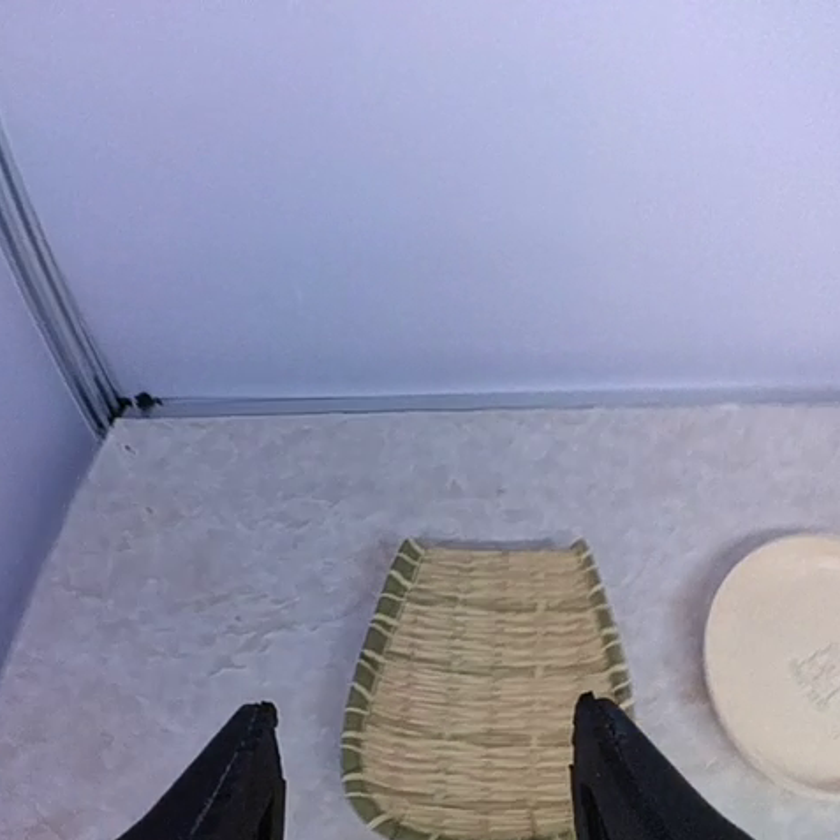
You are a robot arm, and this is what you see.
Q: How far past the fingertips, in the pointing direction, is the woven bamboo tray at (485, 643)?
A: About 22.2 centimeters, forward only.
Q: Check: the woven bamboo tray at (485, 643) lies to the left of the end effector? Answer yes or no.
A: No
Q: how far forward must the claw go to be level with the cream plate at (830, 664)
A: 17.1 centimeters along the approach axis.
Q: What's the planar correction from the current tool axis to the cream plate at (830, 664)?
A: The in-plane displacement from the gripper axis to the cream plate at (830, 664) amounts to 28.5 centimeters right and 21.4 centimeters down.
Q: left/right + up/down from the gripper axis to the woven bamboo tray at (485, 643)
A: The sideways and vertical offset from the gripper's axis to the woven bamboo tray at (485, 643) is 4.3 centimeters right and 21.1 centimeters down.
